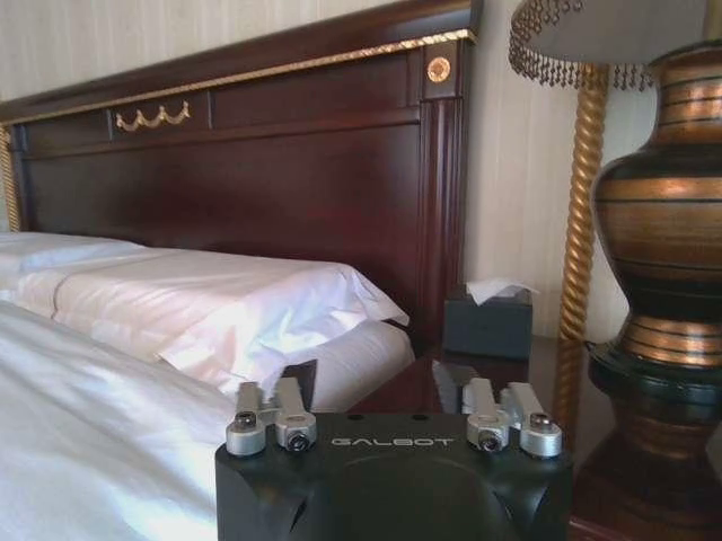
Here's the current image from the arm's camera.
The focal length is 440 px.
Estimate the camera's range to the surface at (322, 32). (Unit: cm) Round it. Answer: 92 cm
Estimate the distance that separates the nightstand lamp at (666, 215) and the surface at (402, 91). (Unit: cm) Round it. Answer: 55 cm
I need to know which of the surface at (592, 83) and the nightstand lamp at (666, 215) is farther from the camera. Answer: the surface at (592, 83)
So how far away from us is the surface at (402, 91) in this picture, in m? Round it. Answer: 0.85 m
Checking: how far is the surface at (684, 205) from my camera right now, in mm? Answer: 445 mm
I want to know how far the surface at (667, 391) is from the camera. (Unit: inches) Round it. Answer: 20 in
